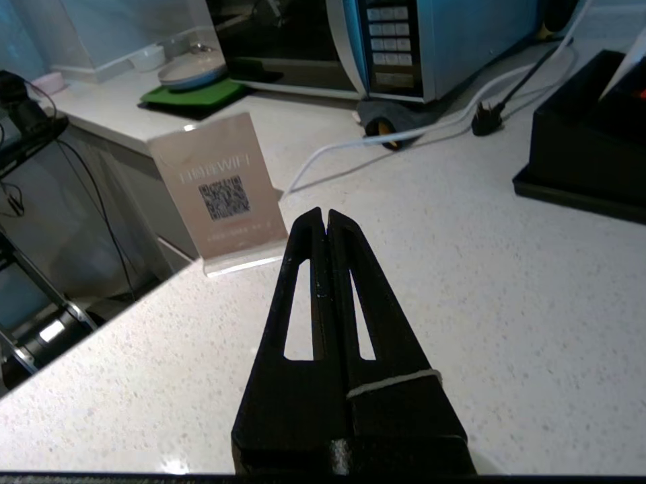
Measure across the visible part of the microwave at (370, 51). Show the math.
Physical size ≈ 51.1 cm
Edges: (222, 51), (505, 51)
Apparent size = 505 - 222 = 283 px
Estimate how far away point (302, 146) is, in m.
0.676
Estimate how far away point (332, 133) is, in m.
0.683
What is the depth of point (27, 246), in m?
1.456
